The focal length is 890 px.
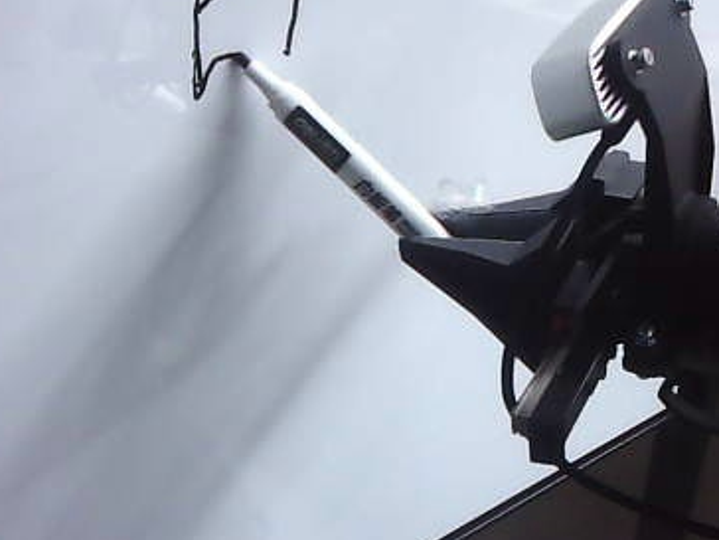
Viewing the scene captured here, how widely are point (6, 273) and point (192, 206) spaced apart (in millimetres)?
74

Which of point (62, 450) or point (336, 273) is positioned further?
point (336, 273)

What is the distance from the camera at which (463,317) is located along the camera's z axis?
50.5 cm

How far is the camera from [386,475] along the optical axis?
53.0 cm

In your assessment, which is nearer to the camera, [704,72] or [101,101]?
[704,72]

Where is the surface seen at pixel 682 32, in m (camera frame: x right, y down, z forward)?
(0.101, -0.074, 0.277)

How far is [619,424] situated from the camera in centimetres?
66.6

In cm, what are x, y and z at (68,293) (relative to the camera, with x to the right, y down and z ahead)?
(-11.4, 1.0, 36.3)

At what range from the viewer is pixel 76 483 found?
1.334 ft

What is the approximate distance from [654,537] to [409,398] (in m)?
0.434

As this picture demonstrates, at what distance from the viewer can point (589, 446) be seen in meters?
0.654

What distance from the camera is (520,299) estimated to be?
321 mm

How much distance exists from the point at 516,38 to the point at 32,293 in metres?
0.247

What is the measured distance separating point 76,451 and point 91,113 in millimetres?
152

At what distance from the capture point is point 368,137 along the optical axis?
41.0 cm

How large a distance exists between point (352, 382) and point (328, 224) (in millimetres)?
100

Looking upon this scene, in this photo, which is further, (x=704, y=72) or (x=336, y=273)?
(x=336, y=273)

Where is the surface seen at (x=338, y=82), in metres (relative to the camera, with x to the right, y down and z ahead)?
(-0.009, -0.080, 0.388)

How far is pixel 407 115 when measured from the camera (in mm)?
417

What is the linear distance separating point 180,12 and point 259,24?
3.2 centimetres

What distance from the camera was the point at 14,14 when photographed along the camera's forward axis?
0.308 meters

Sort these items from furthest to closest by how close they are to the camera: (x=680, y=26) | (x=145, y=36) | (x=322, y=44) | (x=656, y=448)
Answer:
(x=656, y=448), (x=322, y=44), (x=145, y=36), (x=680, y=26)

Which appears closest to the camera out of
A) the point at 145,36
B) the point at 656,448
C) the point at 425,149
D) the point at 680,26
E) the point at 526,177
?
the point at 680,26
